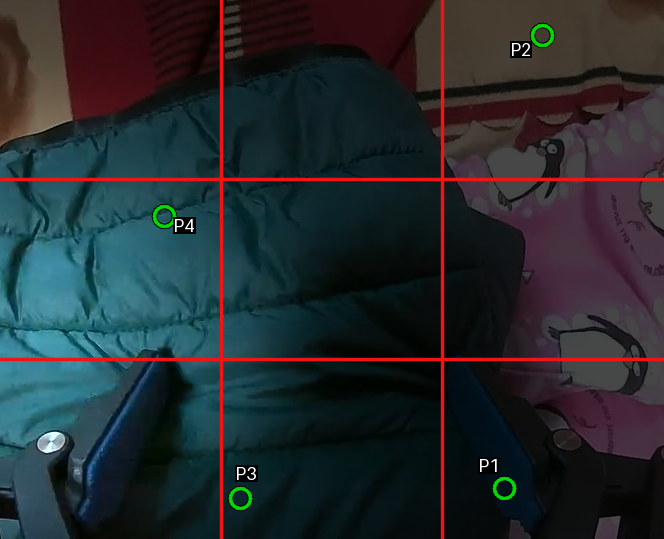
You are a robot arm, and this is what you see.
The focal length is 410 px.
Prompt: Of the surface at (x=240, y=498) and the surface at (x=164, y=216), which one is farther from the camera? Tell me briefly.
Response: It would be the surface at (x=164, y=216).

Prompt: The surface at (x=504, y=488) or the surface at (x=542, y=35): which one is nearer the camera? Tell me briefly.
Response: Going with the surface at (x=504, y=488).

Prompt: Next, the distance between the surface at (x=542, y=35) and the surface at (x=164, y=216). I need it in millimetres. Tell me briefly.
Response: They're about 244 mm apart.

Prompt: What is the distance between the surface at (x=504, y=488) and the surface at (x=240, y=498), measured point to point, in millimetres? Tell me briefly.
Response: My estimate is 64 mm.

